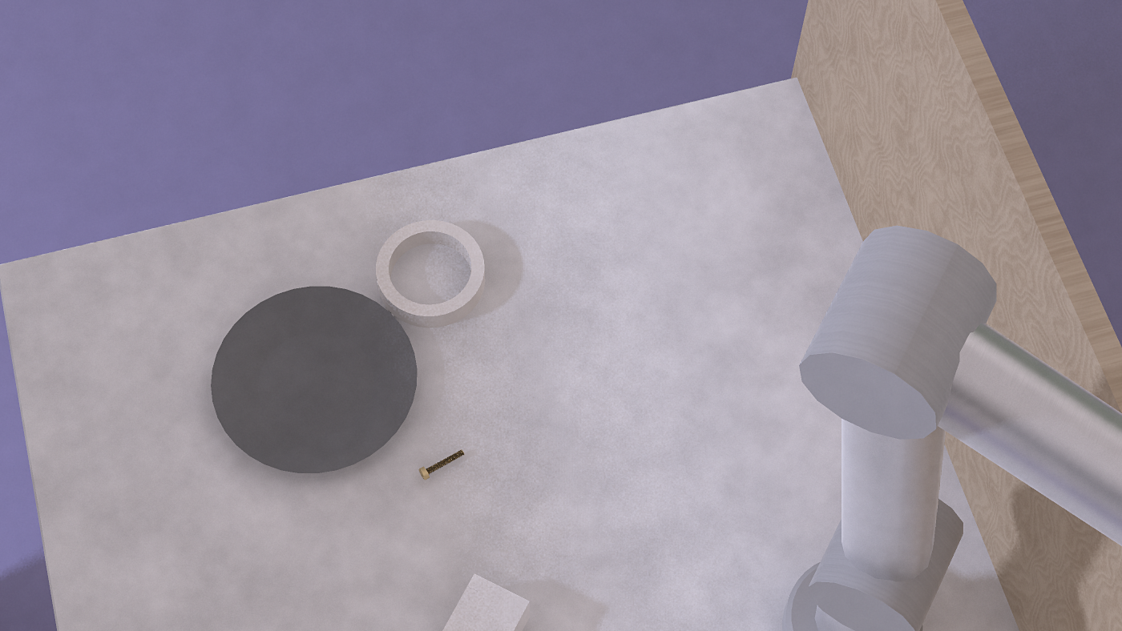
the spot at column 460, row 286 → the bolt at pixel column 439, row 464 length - 0.2 m
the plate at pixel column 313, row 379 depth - 1.7 m
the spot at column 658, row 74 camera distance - 2.8 m
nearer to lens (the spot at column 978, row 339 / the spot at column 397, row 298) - The spot at column 978, row 339
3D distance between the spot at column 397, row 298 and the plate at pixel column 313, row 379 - 0.1 m
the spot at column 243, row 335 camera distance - 1.7 m
